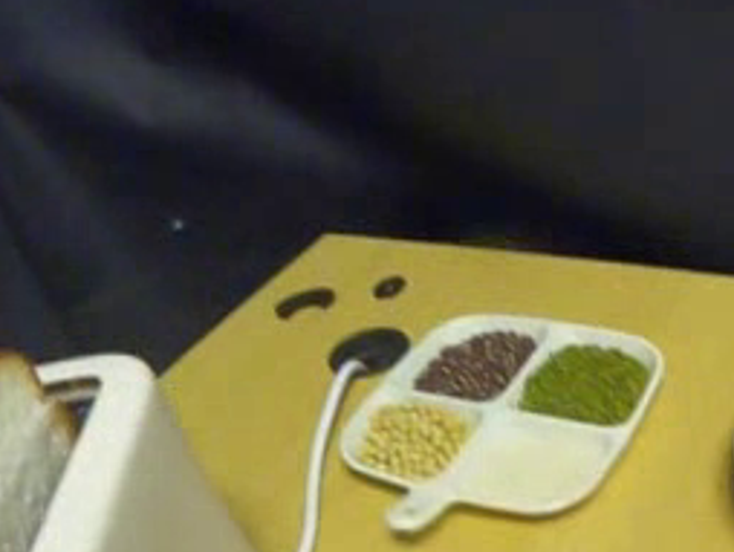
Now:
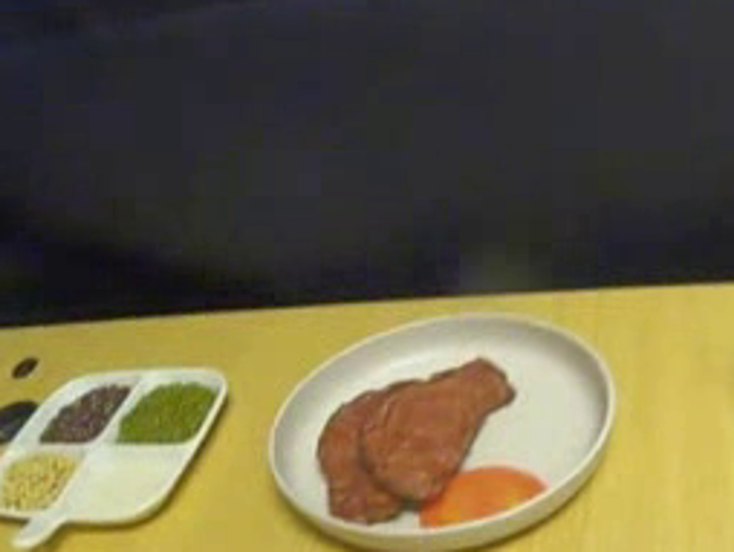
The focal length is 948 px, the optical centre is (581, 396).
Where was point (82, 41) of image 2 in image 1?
out of view
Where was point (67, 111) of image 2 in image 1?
[499, 9]
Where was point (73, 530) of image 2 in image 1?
[464, 512]
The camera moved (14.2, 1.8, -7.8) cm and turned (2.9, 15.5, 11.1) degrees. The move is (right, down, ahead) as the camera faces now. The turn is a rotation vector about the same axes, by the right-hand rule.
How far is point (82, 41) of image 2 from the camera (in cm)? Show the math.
Same point in image 1: out of view, so can't triangulate
Depth by eye: about 61.6 cm
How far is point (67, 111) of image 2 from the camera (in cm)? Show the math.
Same point in image 1: (499, 9)
Lens distortion: too large to triangulate
Depth by eye: about 65.7 cm
